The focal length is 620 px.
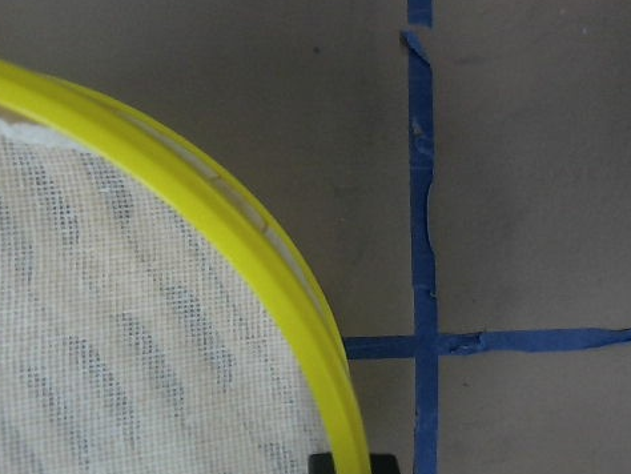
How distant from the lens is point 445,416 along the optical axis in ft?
0.88

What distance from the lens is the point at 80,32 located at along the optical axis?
0.845 feet

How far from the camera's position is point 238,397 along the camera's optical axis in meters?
0.16

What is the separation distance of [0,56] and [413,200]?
0.600ft

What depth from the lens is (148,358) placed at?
161 millimetres

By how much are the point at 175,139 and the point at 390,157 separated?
134mm

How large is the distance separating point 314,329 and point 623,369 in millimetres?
198

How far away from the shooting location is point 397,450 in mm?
271

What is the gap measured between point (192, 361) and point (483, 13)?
186 mm

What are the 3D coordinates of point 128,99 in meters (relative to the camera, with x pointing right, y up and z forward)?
(-0.078, 0.058, 0.260)

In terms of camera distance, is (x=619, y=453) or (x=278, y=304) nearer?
(x=278, y=304)

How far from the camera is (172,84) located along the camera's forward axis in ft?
0.85

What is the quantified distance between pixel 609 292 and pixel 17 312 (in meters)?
0.23

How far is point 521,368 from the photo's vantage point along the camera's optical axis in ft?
0.88

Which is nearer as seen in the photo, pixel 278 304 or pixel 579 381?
pixel 278 304

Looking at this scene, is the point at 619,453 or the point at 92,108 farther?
the point at 619,453

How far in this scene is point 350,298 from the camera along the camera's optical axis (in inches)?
10.46

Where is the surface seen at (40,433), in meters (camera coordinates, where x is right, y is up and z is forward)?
(-0.075, -0.054, 0.165)

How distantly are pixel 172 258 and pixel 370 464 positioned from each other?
2.77 inches

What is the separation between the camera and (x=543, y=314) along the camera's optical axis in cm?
26.6

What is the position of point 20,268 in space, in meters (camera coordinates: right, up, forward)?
(-0.074, -0.008, 0.155)
